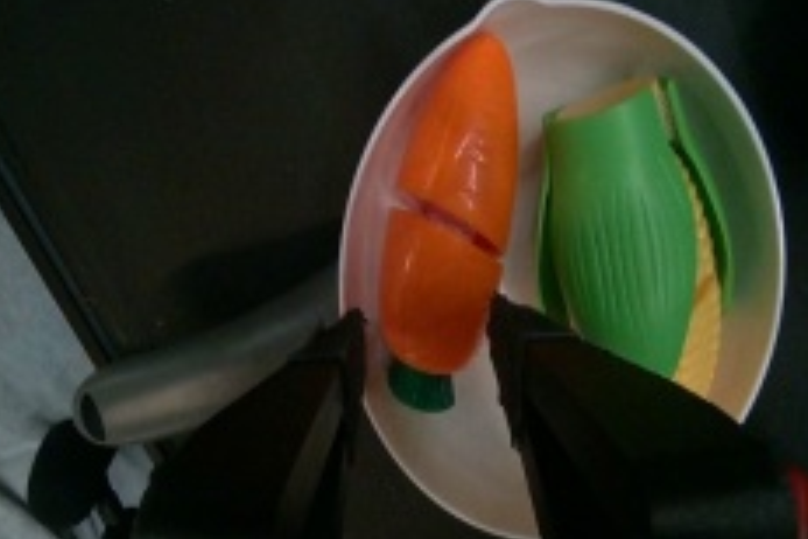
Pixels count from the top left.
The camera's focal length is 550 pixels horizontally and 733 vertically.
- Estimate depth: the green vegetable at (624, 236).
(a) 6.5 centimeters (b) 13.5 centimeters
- b
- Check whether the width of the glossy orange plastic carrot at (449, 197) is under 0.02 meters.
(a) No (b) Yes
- a
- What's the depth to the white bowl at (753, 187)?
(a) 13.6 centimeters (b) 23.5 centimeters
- a
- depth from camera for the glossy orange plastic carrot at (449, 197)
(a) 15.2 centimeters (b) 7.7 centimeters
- a
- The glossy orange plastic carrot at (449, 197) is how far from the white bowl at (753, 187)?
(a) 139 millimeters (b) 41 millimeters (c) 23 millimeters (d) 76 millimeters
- d
